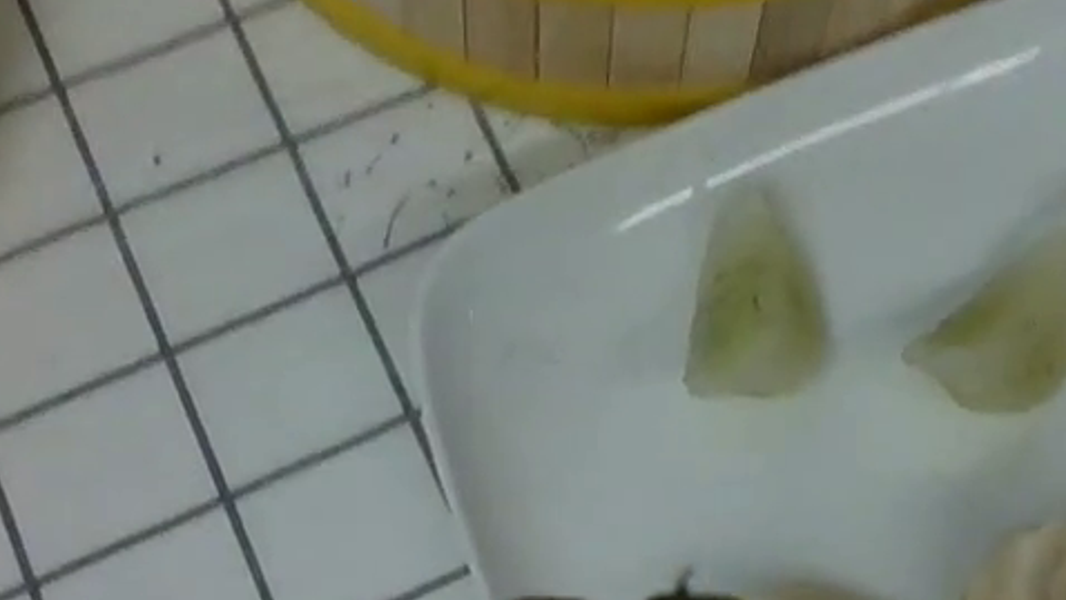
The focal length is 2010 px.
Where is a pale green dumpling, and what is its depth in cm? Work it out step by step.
Pixel: (754, 317)
Endpoints: (699, 292), (817, 292)
Span in pixels = 817 - 699 = 118 px
Physical span ≈ 2.8 cm
Depth = focal length · physical span / span in pixels = 2010 · 2.8 / 118 = 47.7 cm
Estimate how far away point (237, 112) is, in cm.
51.5
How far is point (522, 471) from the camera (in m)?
0.468
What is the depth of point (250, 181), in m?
0.507
